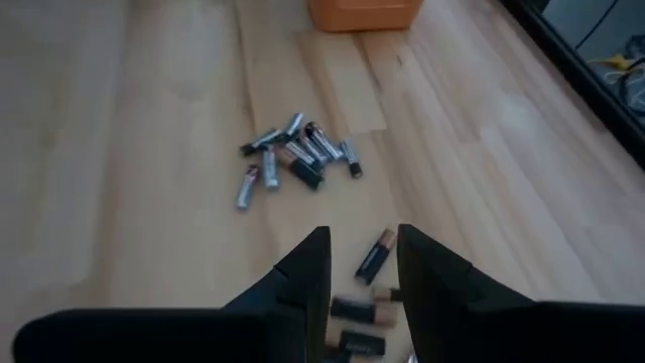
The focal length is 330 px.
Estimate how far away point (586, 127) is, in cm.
37.0
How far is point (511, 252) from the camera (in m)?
0.28
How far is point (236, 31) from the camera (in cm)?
40.5
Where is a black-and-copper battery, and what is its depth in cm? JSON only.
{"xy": [294, 164], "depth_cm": 30.0}
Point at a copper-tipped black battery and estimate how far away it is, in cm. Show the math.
Location: (379, 252)
Endpoints: (361, 280), (393, 232)
Apparent size = √((393 − 361)² + (280 − 232)²) = 58 px
Real size ≈ 4.9 cm
Distance from the camera = focal length × real size ÷ apparent size = 330 × 4.9 ÷ 58 = 27.9 cm
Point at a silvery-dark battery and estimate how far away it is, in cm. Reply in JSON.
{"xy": [243, 202], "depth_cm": 28.0}
